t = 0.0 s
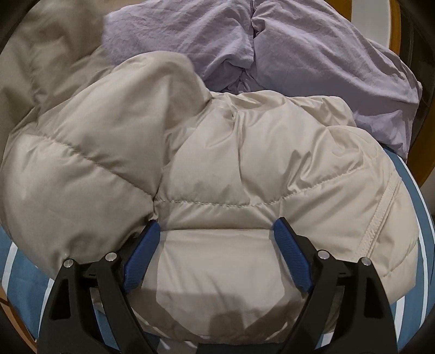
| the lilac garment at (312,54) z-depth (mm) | 230 |
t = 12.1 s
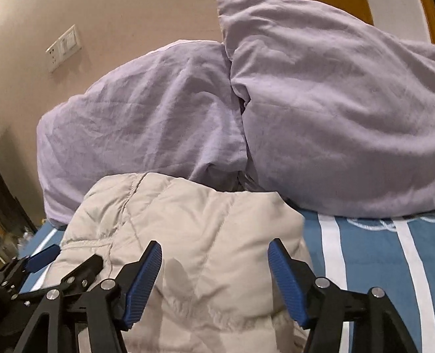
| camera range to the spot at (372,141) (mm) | 200 |
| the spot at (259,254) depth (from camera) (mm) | 127 |
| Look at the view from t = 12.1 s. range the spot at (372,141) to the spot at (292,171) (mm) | 120 |
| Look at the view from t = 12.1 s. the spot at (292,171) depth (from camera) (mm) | 268 |
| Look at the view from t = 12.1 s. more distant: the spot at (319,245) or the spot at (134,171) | spot at (134,171) |
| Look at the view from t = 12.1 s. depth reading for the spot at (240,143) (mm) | 305 |
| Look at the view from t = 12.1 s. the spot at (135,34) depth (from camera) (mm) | 349 |
